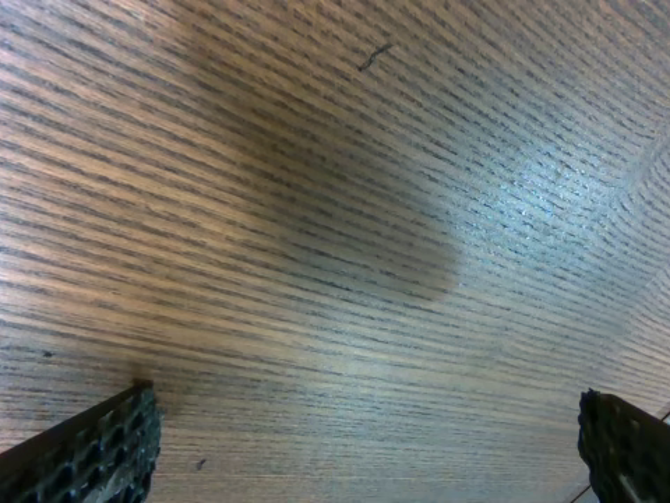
which is nearer, pixel <324, 284> or pixel <359, 391>
pixel <324, 284>
which is nearer, pixel <408, 299> or pixel <183, 154>
pixel <183, 154>
which is nearer, pixel <34, 440> or pixel <327, 259>
pixel <34, 440>
i need the depth for pixel <97, 452>
Report lengths in cm.
7.9
Estimate the real-world distance between pixel <327, 259> and pixel <359, 391>. Report lengths in cm.
4.3
